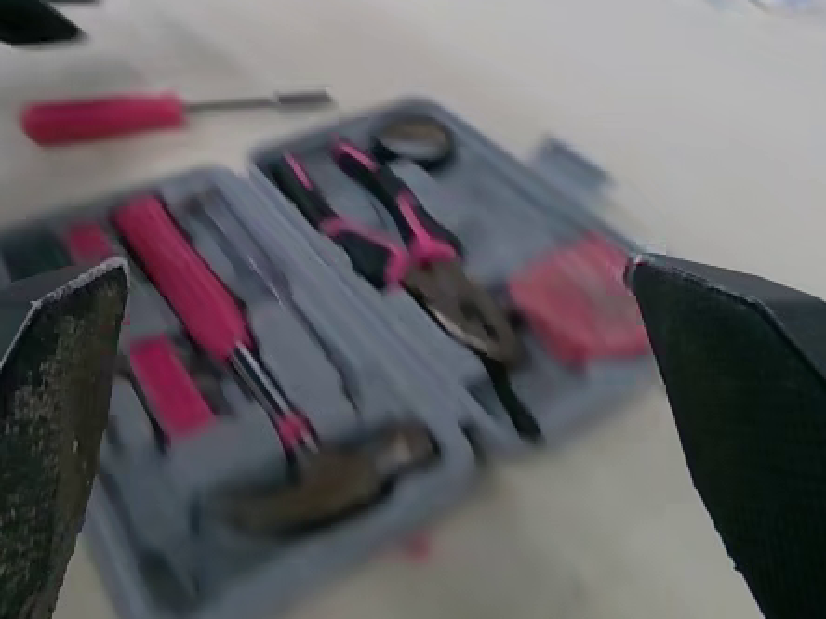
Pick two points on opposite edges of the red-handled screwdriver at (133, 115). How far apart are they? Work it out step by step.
Physical size ≈ 17.5 cm
Edge pixels: (23, 126), (330, 98)
Size in pixels = sqrt((330 - 23)^2 + (126 - 98)^2) = 308 px
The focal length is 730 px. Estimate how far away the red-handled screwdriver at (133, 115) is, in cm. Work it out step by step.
Depth = focal length * physical size / size in pixels = 730 * 17.5 / 308 = 41.5 cm
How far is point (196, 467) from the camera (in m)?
0.234
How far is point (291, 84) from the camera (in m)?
0.448
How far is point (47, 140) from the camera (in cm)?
40.1
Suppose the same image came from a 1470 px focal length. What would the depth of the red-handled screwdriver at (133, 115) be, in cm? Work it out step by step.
Depth = focal length * physical size / size in pixels = 1470 * 17.5 / 308 = 83.5 cm
